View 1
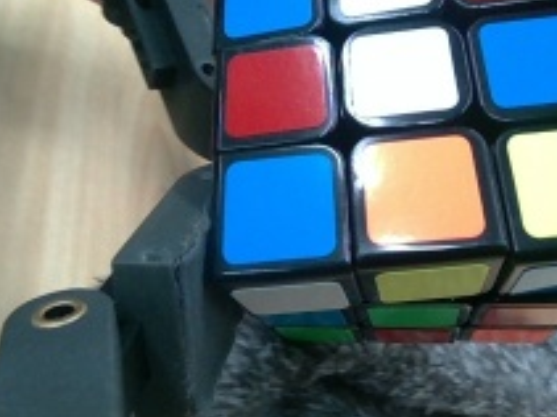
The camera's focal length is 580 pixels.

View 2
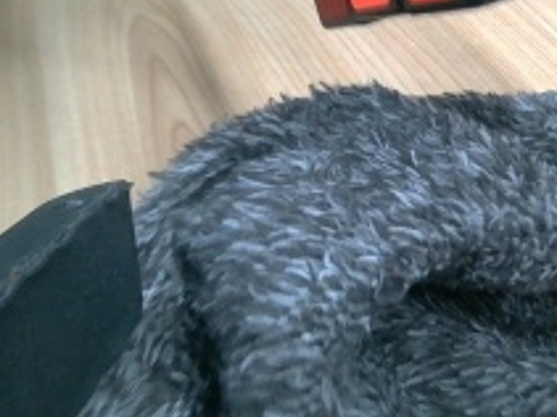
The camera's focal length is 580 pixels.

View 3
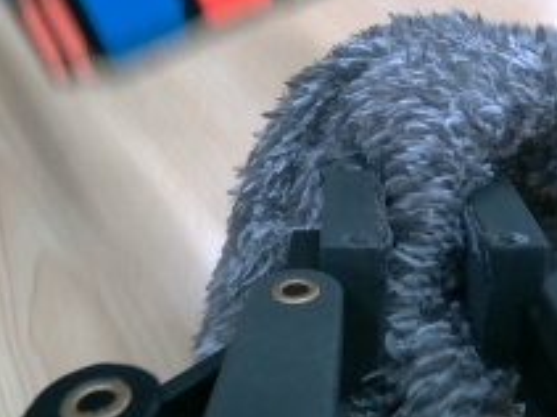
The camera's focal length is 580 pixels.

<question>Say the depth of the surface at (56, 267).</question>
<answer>Roughly 20.7 cm</answer>
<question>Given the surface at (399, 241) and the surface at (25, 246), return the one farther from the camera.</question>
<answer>The surface at (25, 246)</answer>
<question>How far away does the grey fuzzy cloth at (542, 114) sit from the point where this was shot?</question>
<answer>Roughly 9.9 cm</answer>
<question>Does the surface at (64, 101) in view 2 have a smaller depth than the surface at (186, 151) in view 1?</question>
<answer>Yep</answer>
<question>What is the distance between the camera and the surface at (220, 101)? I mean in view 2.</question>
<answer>Roughly 24.6 cm</answer>
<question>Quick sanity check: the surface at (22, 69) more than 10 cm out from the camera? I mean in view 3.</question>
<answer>Yep</answer>
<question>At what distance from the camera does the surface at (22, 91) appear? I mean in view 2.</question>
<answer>Roughly 24.8 cm</answer>
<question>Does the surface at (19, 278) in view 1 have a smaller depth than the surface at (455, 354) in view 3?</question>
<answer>Nope</answer>
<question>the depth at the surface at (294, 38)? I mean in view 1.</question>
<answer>Roughly 8.8 cm</answer>
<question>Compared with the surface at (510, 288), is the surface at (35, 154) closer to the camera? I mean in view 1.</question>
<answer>Nope</answer>
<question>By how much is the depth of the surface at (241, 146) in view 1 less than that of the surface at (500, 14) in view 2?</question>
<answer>22.7 cm</answer>
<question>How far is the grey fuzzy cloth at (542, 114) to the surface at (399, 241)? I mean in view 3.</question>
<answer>Roughly 4.1 cm</answer>
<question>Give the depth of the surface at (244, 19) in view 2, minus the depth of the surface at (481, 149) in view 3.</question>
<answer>20.4 cm</answer>
